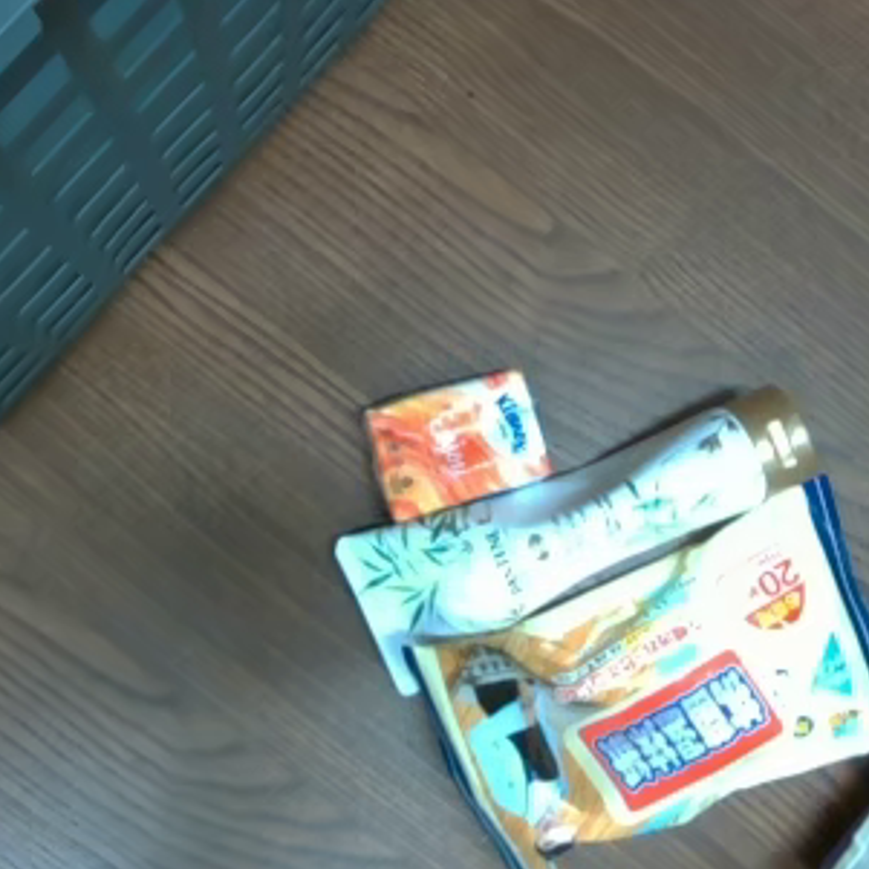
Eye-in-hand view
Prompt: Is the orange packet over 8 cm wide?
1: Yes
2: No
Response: 2

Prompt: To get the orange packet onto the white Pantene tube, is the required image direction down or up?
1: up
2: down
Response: 2

